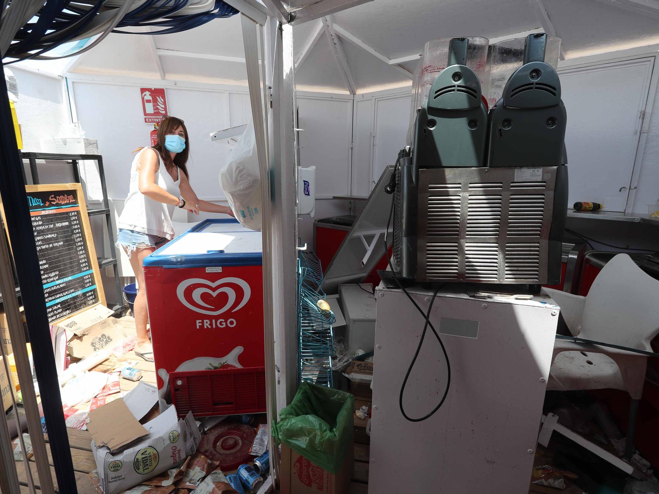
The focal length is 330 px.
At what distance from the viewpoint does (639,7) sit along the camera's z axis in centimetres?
229

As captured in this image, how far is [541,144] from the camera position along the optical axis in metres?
1.00

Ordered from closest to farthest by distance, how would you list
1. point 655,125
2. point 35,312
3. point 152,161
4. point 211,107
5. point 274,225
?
point 35,312, point 274,225, point 152,161, point 655,125, point 211,107

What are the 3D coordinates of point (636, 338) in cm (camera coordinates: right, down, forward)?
(128, 39, 146)

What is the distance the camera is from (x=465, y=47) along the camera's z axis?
1.08 m

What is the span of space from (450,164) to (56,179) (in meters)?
3.18

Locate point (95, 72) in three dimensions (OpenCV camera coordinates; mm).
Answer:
(-2100, -1570, 2911)

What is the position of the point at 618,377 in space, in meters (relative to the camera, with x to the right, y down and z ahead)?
(1.24, 0.56, 1.50)

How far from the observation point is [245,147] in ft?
4.43

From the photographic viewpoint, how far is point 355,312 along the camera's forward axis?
2342 millimetres

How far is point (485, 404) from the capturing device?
118 centimetres

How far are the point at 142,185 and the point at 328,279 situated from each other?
1.52m

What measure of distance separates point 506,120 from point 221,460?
1.83 m

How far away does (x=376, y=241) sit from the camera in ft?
8.57

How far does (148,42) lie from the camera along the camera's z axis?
284cm

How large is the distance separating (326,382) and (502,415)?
1.04m

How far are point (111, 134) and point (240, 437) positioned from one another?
2867 millimetres

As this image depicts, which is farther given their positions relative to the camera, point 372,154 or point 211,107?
point 372,154

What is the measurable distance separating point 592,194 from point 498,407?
251 cm

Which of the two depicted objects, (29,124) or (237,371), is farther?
(29,124)

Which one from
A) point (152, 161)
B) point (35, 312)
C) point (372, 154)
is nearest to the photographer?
point (35, 312)

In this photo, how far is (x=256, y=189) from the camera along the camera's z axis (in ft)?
4.48

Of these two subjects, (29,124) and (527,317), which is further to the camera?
(29,124)
